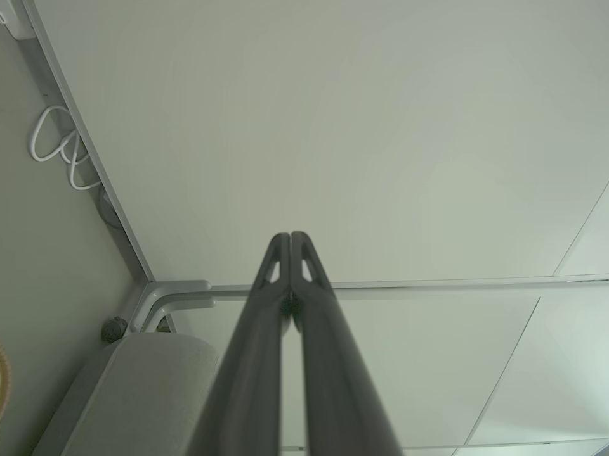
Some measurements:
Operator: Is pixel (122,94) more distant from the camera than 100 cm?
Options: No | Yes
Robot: No
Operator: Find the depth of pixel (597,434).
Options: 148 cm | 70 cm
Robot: 148 cm
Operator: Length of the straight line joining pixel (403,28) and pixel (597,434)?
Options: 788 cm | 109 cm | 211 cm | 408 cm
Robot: 211 cm
